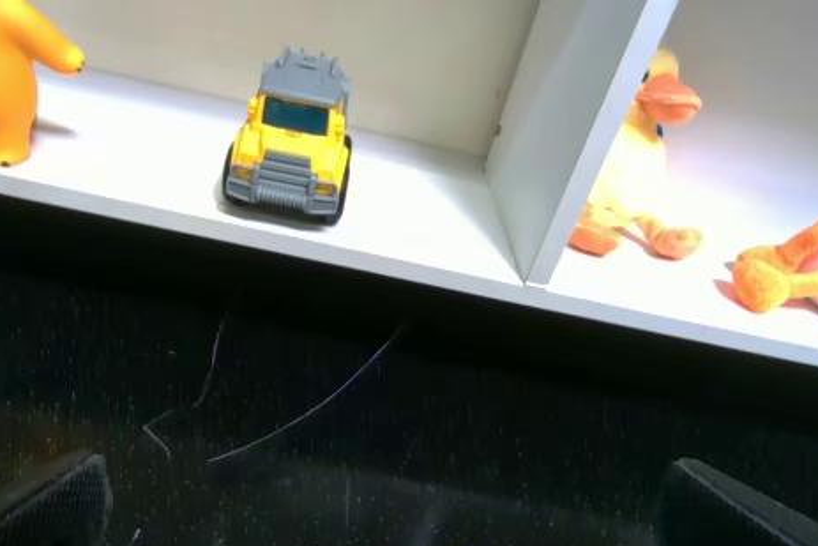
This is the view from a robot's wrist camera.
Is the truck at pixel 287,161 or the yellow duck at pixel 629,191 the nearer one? That's the truck.
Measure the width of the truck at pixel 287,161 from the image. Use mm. Approximately 52 mm.
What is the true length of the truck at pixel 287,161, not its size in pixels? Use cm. That's around 7.9 cm.
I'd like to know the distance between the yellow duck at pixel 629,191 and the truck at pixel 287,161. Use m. 0.216 m or so.
